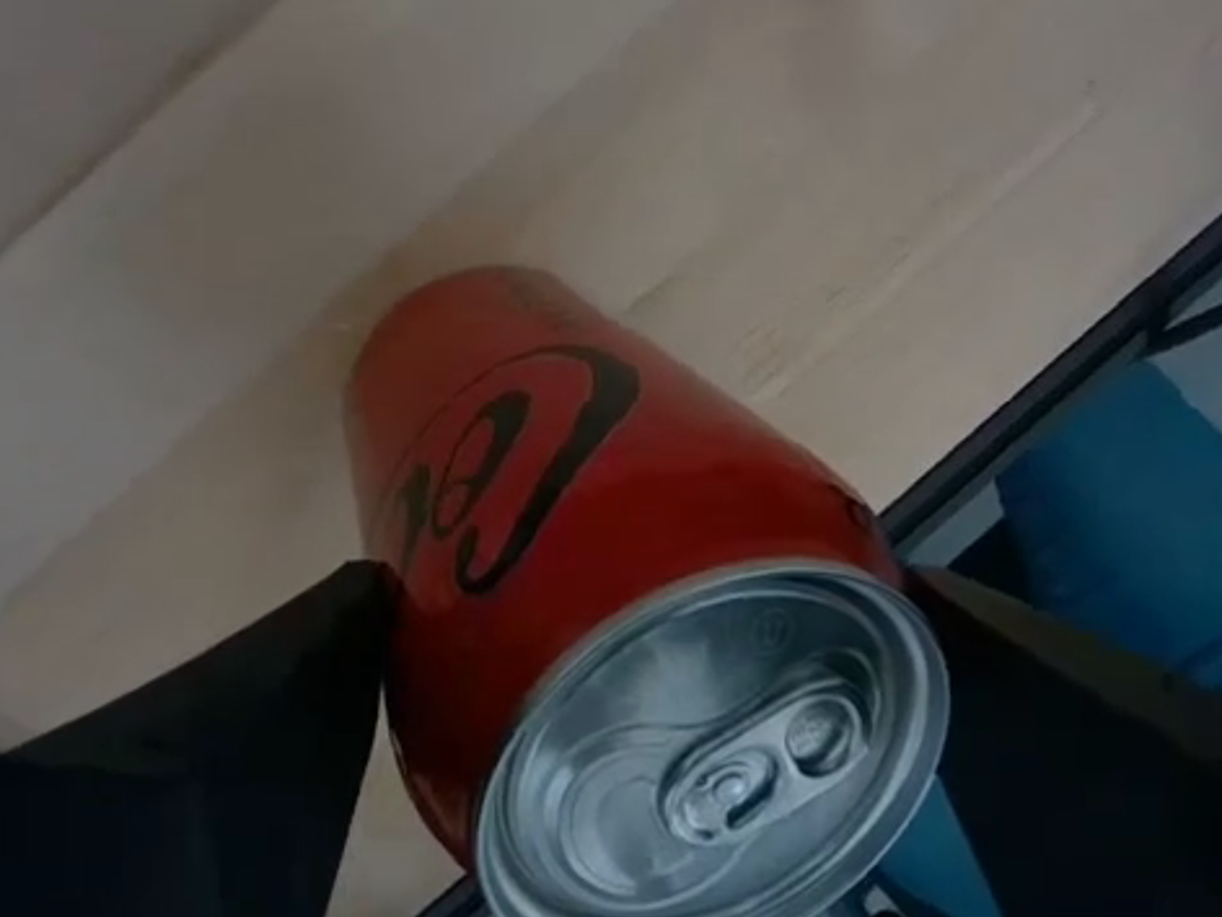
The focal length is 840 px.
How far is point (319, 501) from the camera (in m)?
0.210
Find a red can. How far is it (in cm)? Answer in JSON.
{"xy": [578, 558], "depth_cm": 8.2}
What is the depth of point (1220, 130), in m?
0.244
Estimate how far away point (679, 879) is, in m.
0.093
